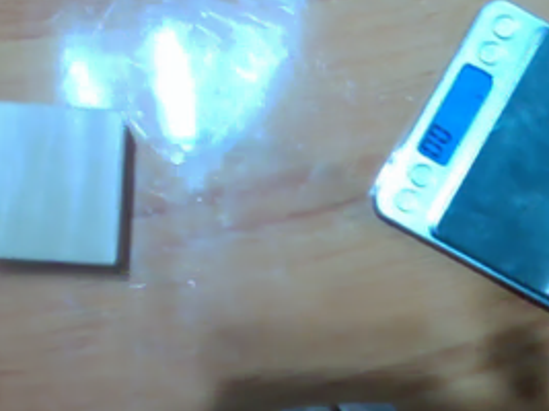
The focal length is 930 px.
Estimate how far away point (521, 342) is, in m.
0.41
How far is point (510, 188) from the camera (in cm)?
39.7
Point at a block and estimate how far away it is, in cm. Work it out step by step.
Position in the image: (46, 179)
Edge pixels: (42, 262), (52, 104)
Size in the image = sqrt((52 - 42)^2 + (262 - 104)^2) = 158 px
Actual size ≈ 6.1 cm
Depth = focal length * actual size / size in the image = 930 * 6.1 / 158 = 35.9 cm
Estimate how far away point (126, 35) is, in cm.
41.6
